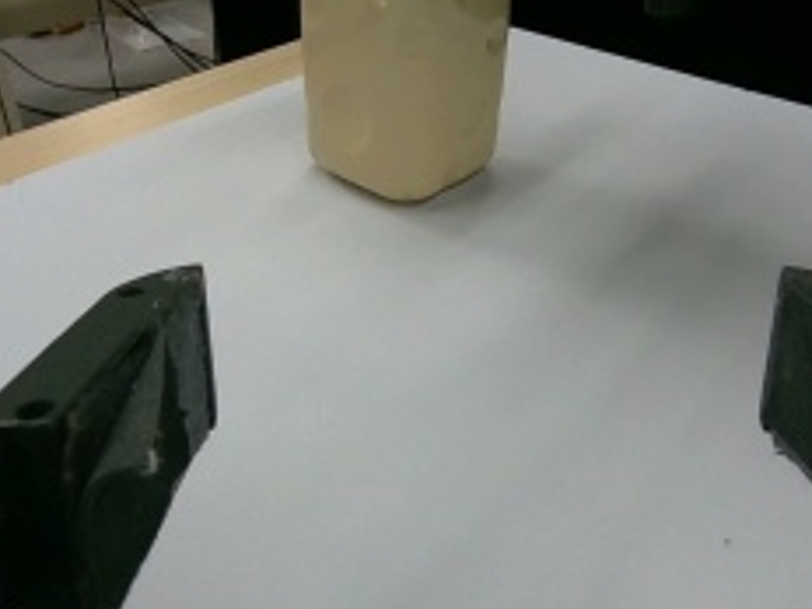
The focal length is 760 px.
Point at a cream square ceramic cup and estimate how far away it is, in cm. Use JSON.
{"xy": [400, 40], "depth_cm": 33.4}
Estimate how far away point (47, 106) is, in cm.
170.1
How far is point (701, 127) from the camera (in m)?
0.494
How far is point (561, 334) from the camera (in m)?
0.312
